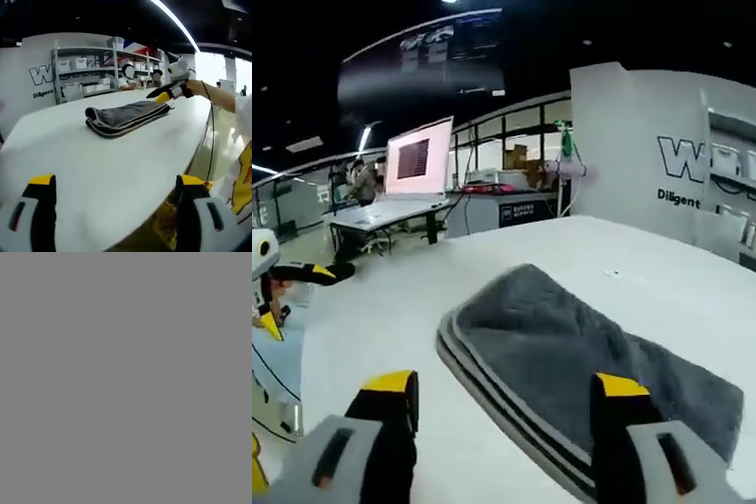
Operator: Find the distance between the white table at column 86, row 157 and the camera. A rough figure will do.
Robot: Roughly 24 cm.
Operator: Find the distance between the grey towel at column 126, row 115 and the camera. A rough figure will do.
Robot: Roughly 42 cm.
Operator: Find the distance between the spot at column 71, row 39 and the camera. A rough figure will do.
Robot: Roughly 202 cm.
Operator: Find the distance between the spot at column 51, row 52 and the camera. A rough figure will do.
Robot: Roughly 177 cm.
Operator: Find the distance between the spot at column 153, row 60 and the camera. A rough figure will do.
Robot: Roughly 418 cm.
Operator: Find the distance between the spot at column 201, row 150 and the camera. A rough figure will do.
Robot: Roughly 164 cm.
